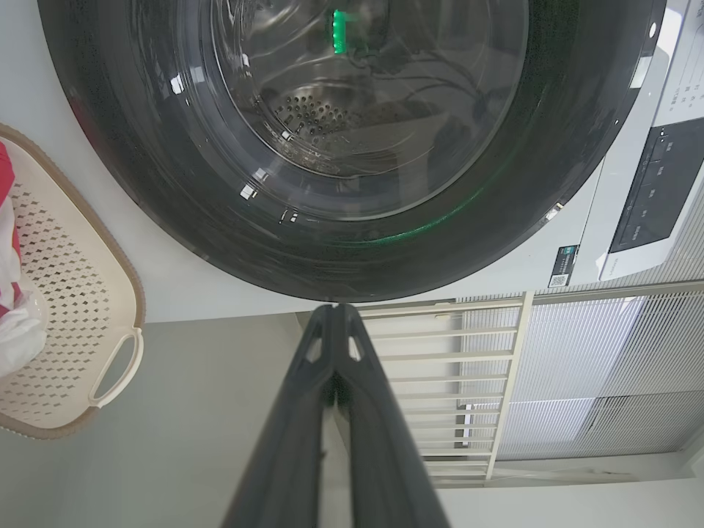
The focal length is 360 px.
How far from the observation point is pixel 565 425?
2.327 meters

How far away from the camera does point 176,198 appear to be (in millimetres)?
366

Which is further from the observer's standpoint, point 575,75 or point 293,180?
point 293,180

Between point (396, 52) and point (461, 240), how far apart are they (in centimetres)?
20.3

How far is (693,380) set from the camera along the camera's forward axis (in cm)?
194.7

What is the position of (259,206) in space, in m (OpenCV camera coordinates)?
(-0.102, -0.064, 0.399)

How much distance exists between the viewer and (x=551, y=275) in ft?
1.574

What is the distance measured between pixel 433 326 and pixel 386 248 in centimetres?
159.5

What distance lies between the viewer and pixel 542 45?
31.4cm

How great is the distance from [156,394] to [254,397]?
19.39 inches

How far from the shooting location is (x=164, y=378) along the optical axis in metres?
0.729

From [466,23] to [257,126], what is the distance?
0.758 ft

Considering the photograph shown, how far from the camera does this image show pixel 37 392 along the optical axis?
0.395 metres

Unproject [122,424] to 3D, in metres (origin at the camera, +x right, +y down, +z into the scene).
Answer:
(-0.412, 0.290, 0.600)

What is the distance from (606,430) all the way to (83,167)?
9.901 ft

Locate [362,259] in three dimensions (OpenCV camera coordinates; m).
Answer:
(0.013, -0.004, 0.415)

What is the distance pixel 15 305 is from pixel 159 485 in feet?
1.628

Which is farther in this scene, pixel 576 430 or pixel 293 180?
pixel 576 430

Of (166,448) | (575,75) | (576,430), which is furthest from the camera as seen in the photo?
(576,430)

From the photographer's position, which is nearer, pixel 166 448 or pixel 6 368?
pixel 6 368

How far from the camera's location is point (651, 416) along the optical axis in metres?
2.172

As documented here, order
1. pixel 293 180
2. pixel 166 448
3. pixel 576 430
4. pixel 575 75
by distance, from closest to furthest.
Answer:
1. pixel 575 75
2. pixel 293 180
3. pixel 166 448
4. pixel 576 430

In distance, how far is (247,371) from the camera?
3.690 feet
